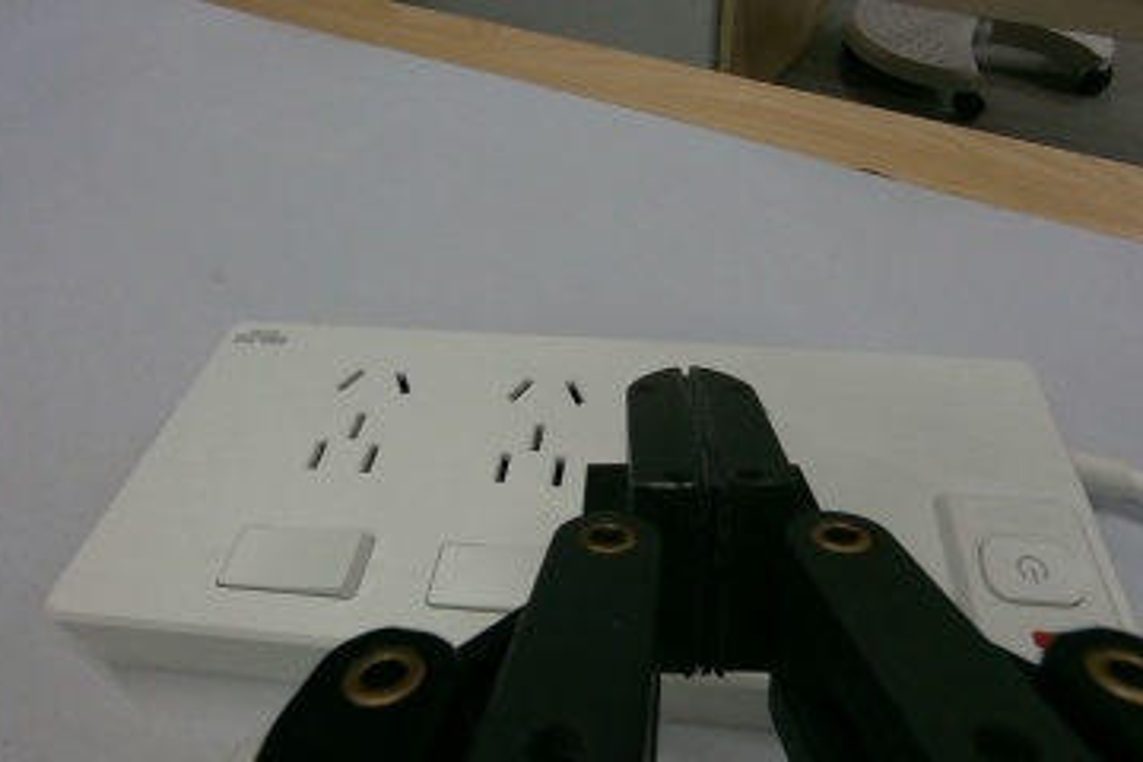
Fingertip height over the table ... 6.3 centimeters
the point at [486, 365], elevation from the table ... 2.4 centimeters
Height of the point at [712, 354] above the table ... 2.4 centimeters
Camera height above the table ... 15.1 centimeters
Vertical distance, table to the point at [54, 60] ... 0.0 centimeters
